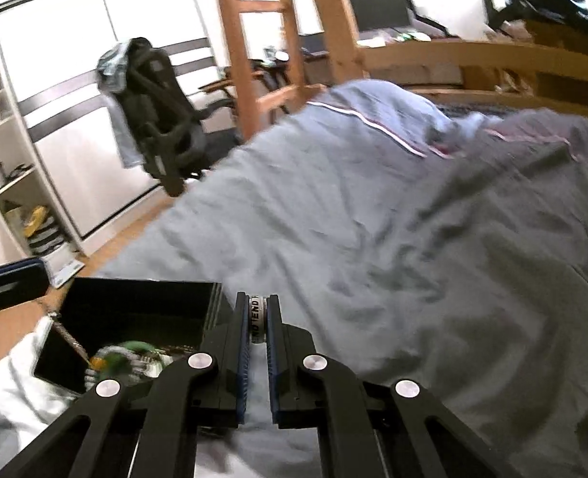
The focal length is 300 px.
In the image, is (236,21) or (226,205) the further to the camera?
(236,21)

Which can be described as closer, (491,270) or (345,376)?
(345,376)

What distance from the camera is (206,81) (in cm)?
228.8

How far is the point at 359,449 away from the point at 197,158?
4.782 feet

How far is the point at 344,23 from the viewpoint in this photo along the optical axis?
0.67 metres

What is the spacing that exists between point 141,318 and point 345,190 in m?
0.29

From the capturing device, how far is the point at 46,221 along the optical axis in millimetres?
1534

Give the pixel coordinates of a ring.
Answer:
[257,319]

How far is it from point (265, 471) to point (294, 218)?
0.867 feet

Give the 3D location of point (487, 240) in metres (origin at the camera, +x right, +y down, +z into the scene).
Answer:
(0.196, 0.002, 0.254)

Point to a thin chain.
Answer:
(67, 336)

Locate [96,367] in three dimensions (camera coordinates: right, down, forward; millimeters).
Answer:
(-191, 130, 227)

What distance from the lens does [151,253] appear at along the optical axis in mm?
335

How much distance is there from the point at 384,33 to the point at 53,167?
2245mm

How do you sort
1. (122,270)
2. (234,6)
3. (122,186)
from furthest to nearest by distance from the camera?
(122,186) > (234,6) > (122,270)

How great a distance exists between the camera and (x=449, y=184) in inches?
13.25

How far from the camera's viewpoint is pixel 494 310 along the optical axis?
189mm

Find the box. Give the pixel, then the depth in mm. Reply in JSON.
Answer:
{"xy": [144, 307], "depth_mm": 253}

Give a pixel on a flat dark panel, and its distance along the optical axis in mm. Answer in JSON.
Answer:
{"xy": [60, 365], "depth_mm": 204}

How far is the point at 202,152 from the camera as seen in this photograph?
4.376ft

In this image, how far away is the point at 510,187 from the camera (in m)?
0.29
